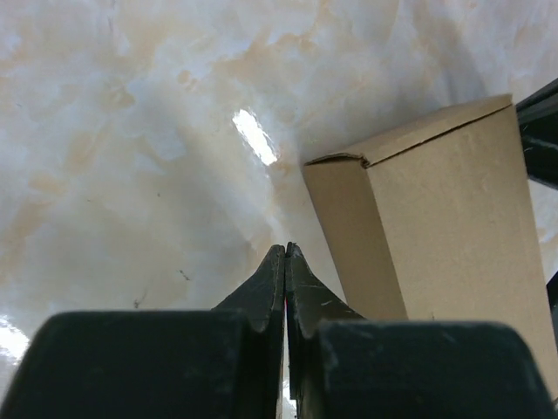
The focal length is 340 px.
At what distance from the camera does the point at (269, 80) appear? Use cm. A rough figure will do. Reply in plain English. Maybe 17 centimetres.
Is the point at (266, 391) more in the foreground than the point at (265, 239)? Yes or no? yes
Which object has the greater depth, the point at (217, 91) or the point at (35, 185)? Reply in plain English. the point at (217, 91)
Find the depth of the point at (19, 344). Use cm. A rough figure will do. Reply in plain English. 14 centimetres from the camera.
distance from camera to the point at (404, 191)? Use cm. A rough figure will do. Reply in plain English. 14 centimetres from the camera.
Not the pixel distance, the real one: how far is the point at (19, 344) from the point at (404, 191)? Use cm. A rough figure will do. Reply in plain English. ~17 centimetres
